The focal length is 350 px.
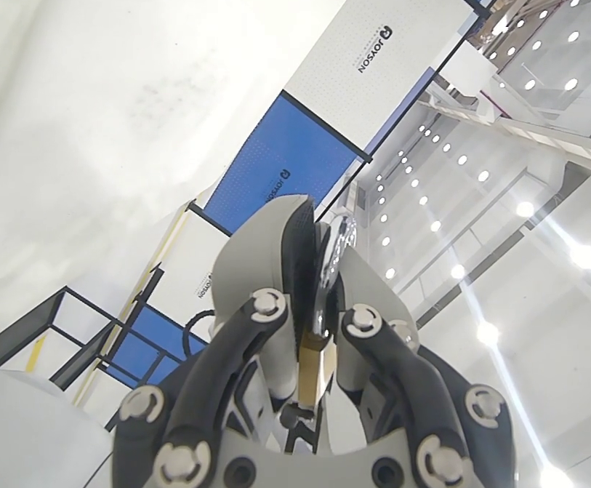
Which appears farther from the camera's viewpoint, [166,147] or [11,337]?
[11,337]

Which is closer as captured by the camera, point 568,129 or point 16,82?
point 16,82

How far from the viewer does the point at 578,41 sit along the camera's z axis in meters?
7.268

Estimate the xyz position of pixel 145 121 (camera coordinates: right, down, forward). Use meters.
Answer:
(-0.110, -0.090, 0.258)

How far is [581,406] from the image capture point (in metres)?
5.029

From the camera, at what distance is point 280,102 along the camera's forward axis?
346.4cm

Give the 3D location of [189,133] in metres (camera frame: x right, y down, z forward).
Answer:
(-0.107, -0.111, 0.354)

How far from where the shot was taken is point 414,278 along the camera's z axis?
350.43 inches

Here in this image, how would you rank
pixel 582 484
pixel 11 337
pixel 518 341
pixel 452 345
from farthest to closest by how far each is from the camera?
1. pixel 452 345
2. pixel 518 341
3. pixel 582 484
4. pixel 11 337

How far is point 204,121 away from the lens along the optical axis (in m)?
0.370

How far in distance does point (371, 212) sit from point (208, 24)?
1136.0 cm

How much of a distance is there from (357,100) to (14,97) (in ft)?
11.280

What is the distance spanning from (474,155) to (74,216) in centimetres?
1038.2

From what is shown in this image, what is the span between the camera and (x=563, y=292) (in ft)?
19.280

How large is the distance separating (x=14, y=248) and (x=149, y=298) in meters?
5.659

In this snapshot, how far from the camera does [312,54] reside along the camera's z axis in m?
3.174

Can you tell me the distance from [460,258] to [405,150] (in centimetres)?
451.8

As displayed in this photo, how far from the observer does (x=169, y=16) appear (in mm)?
196

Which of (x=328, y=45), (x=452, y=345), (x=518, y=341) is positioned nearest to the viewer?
(x=328, y=45)

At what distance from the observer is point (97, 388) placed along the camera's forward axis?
649.0 centimetres

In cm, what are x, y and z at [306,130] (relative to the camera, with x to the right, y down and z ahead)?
(11.3, -115.9, 352.4)

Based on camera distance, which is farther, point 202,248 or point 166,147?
point 202,248

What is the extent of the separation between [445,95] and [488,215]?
3722mm
